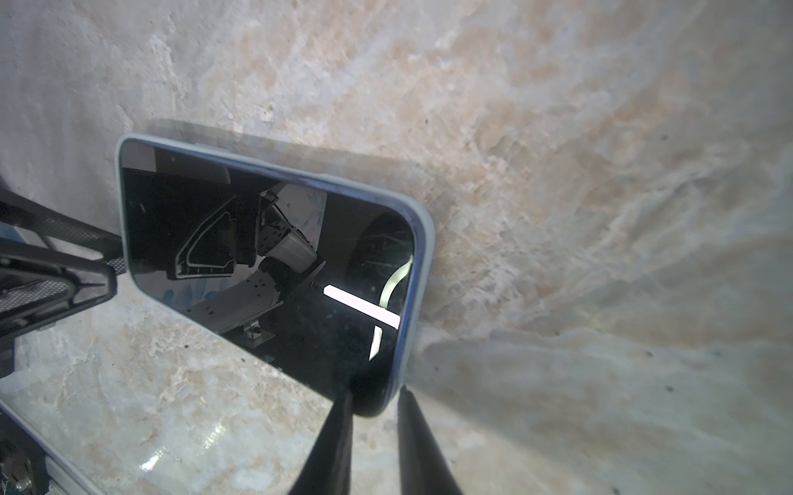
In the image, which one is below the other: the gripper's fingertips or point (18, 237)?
the gripper's fingertips

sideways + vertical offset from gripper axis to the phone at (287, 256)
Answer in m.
left: 0.033 metres / up: 0.036 metres

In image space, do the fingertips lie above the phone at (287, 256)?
no

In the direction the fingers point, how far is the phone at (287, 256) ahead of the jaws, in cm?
3.3 centimetres

